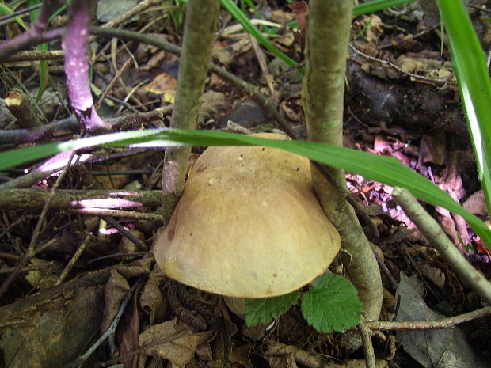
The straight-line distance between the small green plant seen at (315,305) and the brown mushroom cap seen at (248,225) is 8 cm.
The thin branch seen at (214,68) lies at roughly 36 cm from the camera.
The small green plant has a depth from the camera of 36 cm.
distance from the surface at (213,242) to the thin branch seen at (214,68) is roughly 12 cm
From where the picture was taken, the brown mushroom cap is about 32 cm away.
